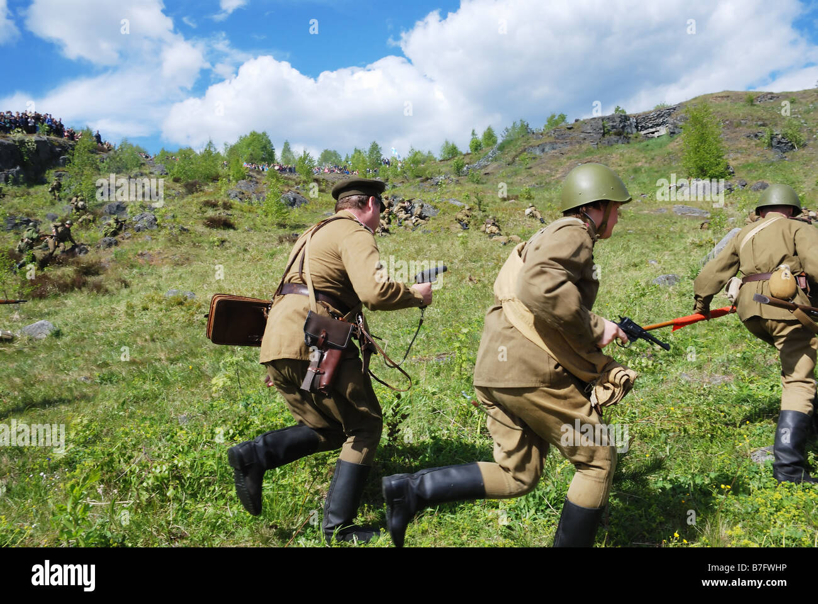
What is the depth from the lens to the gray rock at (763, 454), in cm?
409.4
